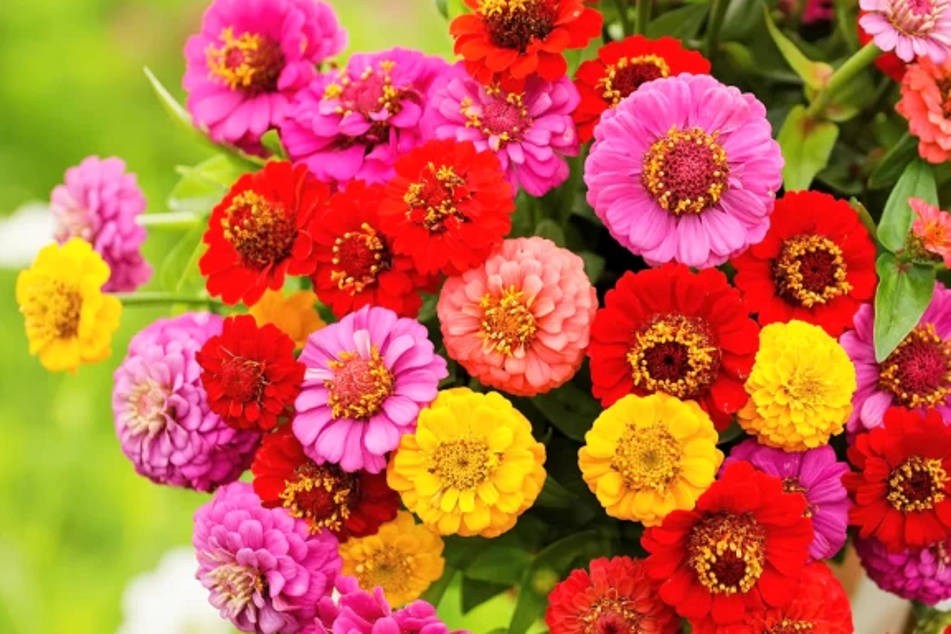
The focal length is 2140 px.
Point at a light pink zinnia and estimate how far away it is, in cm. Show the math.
Pixel: (519, 316)
Edge pixels: (456, 360), (585, 269)
Span in the image = √((585 - 456)² + (360 - 269)²) = 158 px
Actual span ≈ 4.7 cm
Distance = focal length · actual span / span in the image = 2140 · 4.7 / 158 = 63.7 cm
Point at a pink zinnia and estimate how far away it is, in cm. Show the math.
Pixel: (686, 170)
Edge pixels: (586, 184), (781, 157)
Span in the image = √((781 - 586)² + (184 - 157)²) = 197 px
Actual span ≈ 5.9 cm
Distance = focal length · actual span / span in the image = 2140 · 5.9 / 197 = 64.1 cm
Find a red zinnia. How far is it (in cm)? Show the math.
Pixel: (730, 547)
Edge pixels: (661, 595), (804, 497)
Span in the image = √((804 - 661)² + (595 - 497)²) = 173 px
Actual span ≈ 5.2 cm
Distance = focal length · actual span / span in the image = 2140 · 5.2 / 173 = 64.3 cm
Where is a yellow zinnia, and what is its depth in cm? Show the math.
Pixel: (469, 464)
Edge pixels: (398, 492), (537, 440)
Span in the image = √((537 - 398)² + (492 - 440)²) = 148 px
Actual span ≈ 4.4 cm
Distance = focal length · actual span / span in the image = 2140 · 4.4 / 148 = 63.6 cm
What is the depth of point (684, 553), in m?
0.64
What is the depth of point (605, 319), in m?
0.64
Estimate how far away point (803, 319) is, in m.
0.65
